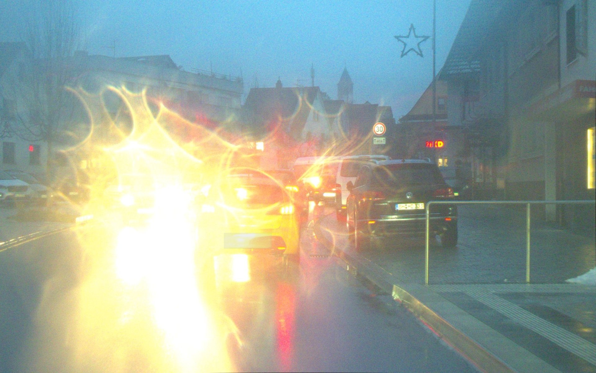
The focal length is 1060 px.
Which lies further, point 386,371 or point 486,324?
point 486,324

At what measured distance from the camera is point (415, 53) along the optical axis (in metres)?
38.7

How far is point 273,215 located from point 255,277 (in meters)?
0.98

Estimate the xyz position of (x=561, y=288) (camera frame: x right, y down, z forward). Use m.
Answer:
(3.15, 1.24, 12.61)

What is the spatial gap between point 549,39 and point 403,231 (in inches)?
543

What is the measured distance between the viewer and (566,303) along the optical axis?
11.3 meters

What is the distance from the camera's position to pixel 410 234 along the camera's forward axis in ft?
64.3

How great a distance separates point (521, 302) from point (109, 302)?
4788mm

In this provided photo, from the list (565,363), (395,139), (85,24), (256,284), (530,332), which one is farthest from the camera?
(395,139)

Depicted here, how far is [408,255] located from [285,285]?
3.44 meters

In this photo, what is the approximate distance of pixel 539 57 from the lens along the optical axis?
32.3m

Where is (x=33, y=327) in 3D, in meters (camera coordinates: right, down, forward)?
(-2.53, 1.39, 10.27)

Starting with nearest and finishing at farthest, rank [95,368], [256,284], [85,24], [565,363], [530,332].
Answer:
[565,363] → [95,368] → [530,332] → [256,284] → [85,24]

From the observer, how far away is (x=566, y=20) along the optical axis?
28780 mm

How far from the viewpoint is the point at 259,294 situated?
16.3 metres

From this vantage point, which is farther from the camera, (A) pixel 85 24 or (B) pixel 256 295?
(A) pixel 85 24

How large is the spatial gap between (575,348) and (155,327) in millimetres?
3934

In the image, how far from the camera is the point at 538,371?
24.2 feet

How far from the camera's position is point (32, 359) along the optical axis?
8.62 meters

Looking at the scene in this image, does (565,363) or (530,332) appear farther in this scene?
(530,332)

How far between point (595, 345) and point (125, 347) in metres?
3.92

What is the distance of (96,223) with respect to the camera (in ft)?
108

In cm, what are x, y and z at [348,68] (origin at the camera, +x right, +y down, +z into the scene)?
(236, -508, 4772)
